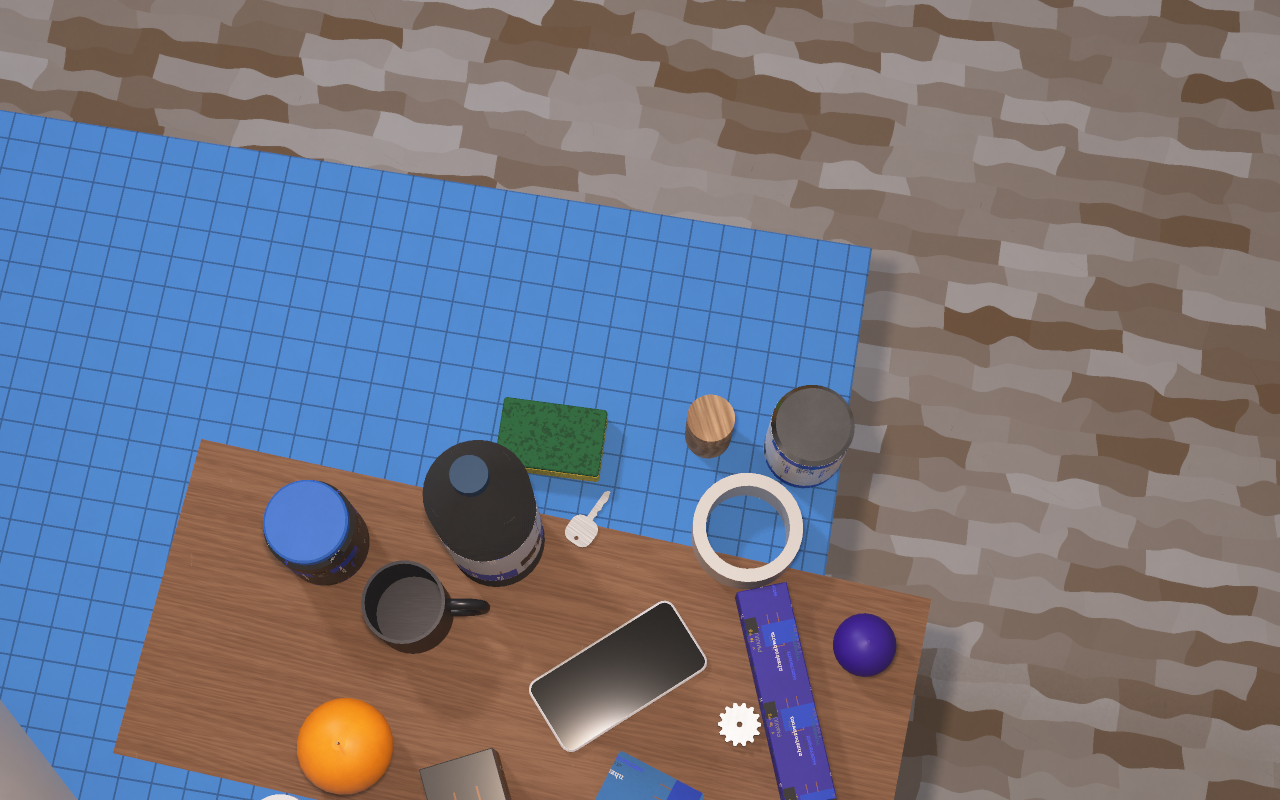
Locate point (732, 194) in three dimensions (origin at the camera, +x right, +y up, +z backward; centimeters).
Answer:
(13.7, 30.4, -283.1)

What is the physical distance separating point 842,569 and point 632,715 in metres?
1.01

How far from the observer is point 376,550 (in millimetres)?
1769

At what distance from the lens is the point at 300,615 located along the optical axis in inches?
69.08

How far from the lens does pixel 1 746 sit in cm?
161.5

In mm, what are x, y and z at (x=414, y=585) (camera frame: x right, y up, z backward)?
(-207, -170, -1757)

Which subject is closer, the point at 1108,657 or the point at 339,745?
the point at 339,745

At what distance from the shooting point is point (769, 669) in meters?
1.71

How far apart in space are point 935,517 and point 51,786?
141.5 centimetres

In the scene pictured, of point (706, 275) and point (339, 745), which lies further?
point (706, 275)

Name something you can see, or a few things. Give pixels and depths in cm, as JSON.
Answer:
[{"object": "cylinder", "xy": [709, 426], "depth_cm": 172.1}]

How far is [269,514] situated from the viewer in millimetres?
1652

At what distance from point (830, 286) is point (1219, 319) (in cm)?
116.4

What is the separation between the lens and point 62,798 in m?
1.67

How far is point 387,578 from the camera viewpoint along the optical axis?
172.3cm

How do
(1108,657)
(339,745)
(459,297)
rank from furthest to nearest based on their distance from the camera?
1. (1108,657)
2. (459,297)
3. (339,745)

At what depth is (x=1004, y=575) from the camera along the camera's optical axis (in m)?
2.70

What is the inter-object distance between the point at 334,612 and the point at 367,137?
1.25m
